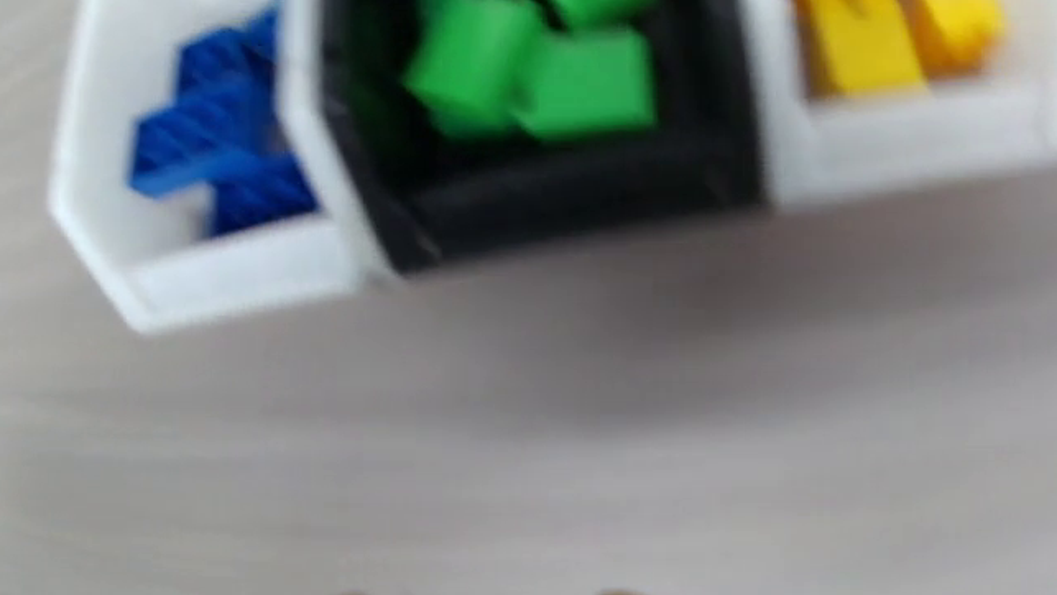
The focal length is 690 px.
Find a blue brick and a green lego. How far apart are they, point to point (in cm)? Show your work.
Blue brick: pixel (214, 135), depth ~ 23.6 cm
Green lego: pixel (587, 83), depth ~ 20.8 cm
Difference in the image plane ~ 13.3 cm
Depth difference = 23.6 - 20.8 = 2.8 cm
Distance = sqrt(difference in the image plane**2 + depth difference**2) = sqrt(13.3**2 + 2.8**2) = 13.6 cm
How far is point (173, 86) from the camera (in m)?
0.277
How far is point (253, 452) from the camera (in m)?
0.260
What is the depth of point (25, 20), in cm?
38.9
